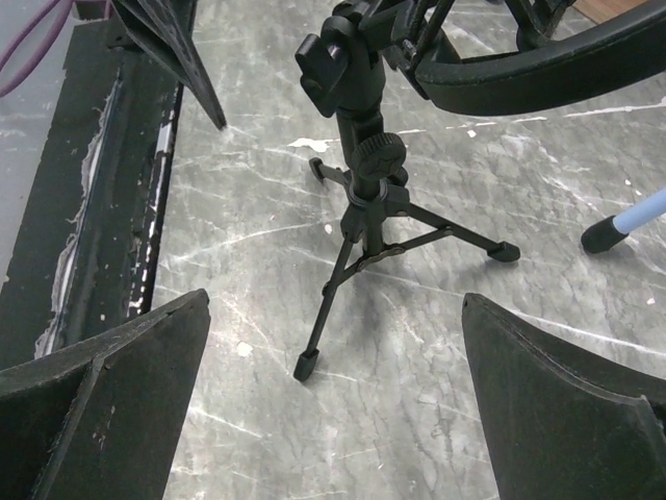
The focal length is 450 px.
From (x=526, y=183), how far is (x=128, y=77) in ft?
1.252

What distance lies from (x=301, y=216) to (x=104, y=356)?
10.52 inches

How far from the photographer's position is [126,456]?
98mm

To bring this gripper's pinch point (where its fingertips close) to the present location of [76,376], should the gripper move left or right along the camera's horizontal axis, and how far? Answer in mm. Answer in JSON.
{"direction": "left", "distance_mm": 46}

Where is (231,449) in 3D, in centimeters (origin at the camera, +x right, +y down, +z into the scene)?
(-6.4, 12.6, 28.7)

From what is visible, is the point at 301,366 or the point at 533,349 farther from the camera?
the point at 301,366

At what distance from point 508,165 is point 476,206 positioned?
0.047 m

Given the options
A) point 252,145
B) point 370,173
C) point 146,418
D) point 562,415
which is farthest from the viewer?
point 252,145

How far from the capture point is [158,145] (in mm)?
404

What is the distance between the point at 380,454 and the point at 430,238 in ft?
0.456

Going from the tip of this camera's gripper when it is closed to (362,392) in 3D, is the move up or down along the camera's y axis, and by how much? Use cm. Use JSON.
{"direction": "down", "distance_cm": 7.3}

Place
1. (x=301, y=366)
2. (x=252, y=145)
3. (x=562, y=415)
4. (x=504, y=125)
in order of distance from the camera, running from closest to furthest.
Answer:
(x=562, y=415), (x=301, y=366), (x=504, y=125), (x=252, y=145)

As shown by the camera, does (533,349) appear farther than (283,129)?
No

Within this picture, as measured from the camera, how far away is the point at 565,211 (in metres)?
0.325

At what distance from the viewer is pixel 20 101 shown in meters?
0.450

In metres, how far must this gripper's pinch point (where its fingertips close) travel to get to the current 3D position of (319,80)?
0.078

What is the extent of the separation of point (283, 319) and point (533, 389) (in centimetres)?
24.3

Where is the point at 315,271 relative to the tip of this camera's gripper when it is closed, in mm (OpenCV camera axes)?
(-12, -2, 182)

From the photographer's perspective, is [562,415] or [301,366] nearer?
[562,415]

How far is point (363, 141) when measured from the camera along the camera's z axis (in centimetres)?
19.7

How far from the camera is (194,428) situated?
0.295 meters

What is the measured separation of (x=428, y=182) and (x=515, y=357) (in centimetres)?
26.6

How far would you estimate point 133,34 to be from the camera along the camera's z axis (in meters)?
0.227

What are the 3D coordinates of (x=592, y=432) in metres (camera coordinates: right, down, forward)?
(0.040, 0.028, 0.067)

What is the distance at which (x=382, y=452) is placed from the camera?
0.273 meters

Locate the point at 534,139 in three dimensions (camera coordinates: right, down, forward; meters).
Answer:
(0.162, -0.089, 0.355)

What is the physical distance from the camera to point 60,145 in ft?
1.359
